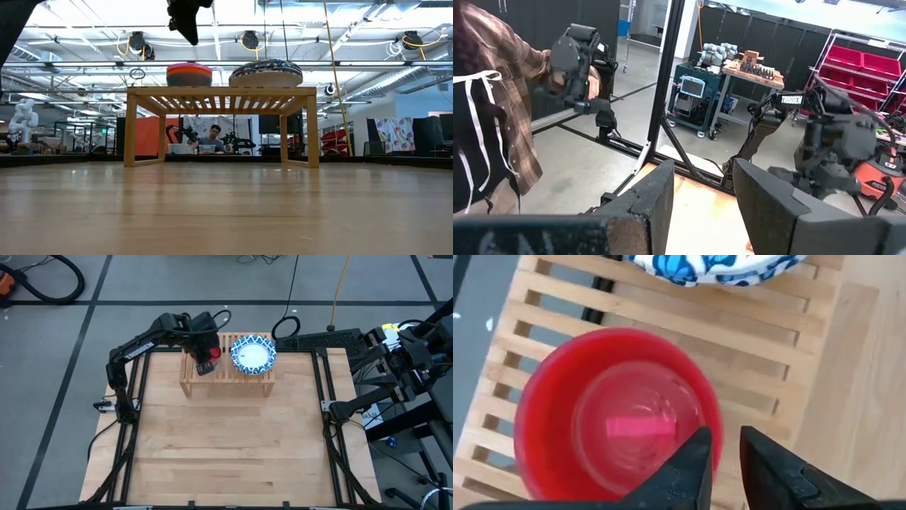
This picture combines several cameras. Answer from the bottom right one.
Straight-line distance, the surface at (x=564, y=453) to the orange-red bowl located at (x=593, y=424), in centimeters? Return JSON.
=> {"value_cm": 2.5}
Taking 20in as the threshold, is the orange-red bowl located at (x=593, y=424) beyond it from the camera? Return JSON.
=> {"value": false}
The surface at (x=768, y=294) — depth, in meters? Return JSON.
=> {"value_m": 0.223}
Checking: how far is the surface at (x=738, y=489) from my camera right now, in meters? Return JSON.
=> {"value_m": 0.214}
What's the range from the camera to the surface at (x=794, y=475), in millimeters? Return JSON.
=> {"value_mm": 65}
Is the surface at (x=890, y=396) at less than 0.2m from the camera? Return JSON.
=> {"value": false}
